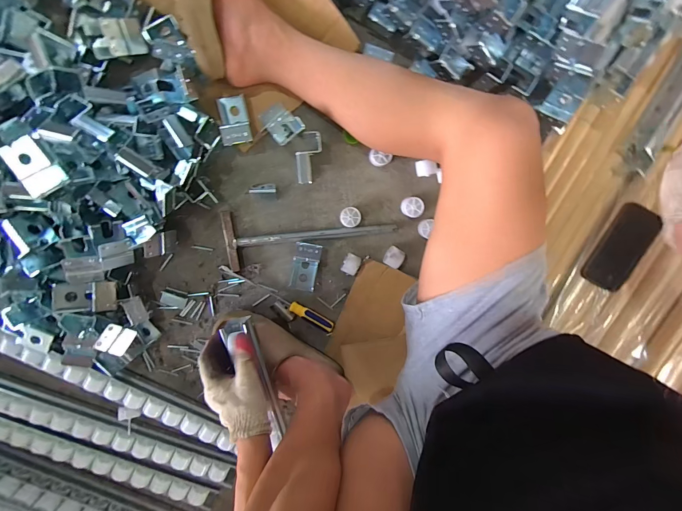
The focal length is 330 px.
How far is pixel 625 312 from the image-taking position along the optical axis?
0.57 meters

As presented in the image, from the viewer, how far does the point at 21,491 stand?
590mm

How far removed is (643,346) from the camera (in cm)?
55.9

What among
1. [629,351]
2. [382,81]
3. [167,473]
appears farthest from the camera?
[167,473]

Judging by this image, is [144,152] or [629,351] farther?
[629,351]

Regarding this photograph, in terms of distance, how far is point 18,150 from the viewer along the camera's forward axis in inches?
17.67

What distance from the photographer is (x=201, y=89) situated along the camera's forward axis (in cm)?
54.2

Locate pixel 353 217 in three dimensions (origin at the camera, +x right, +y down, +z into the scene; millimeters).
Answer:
(22, -67, 575)

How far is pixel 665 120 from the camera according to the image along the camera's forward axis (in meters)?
0.54

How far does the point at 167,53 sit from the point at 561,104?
579 mm

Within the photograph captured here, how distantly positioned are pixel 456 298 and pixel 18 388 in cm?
77.5

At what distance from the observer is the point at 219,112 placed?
54.5 cm

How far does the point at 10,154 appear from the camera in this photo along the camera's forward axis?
0.44 m

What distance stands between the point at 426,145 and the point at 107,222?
0.50 m

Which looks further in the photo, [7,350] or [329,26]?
[7,350]

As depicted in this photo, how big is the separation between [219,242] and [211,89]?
25.6 centimetres

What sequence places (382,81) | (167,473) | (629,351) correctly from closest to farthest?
1. (382,81)
2. (629,351)
3. (167,473)

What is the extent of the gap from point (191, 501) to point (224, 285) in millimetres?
430

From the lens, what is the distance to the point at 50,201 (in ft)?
1.50

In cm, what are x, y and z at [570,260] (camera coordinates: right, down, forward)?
(41.5, 0.8, 59.9)

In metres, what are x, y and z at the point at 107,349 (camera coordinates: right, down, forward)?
(-0.405, 0.163, 0.573)

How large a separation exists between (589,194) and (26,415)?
1.09m

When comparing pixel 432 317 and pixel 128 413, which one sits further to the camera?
pixel 128 413
